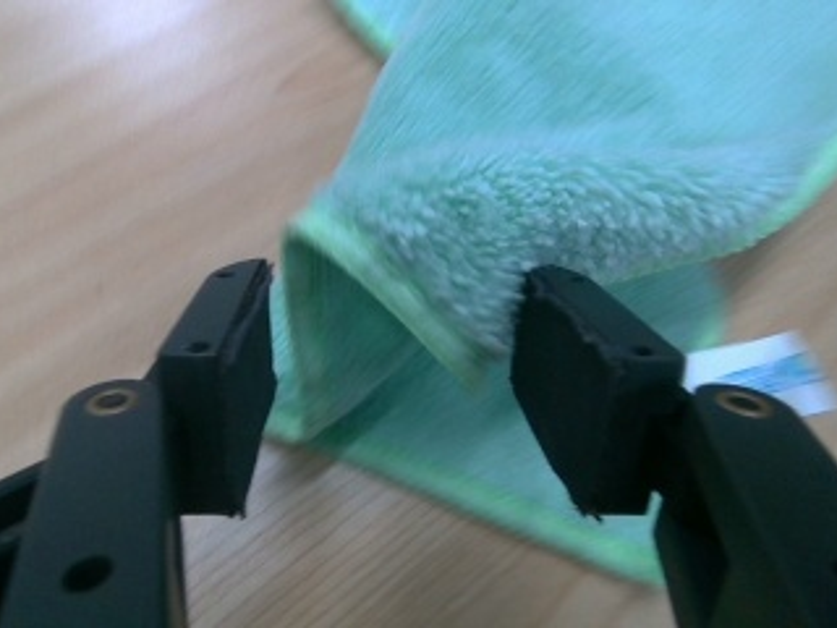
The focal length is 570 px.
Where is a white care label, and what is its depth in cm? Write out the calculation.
Pixel: (780, 370)
Endpoints: (697, 352), (828, 380)
Size in pixels = √((828 − 697)² + (380 − 352)²) = 134 px
Physical size ≈ 3.5 cm
Depth = focal length × physical size ÷ size in pixels = 570 × 3.5 ÷ 134 = 14.9 cm
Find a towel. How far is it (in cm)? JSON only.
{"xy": [657, 85], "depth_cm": 16.8}
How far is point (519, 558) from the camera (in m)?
0.133
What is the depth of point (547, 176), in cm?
10.8
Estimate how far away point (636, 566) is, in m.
0.132
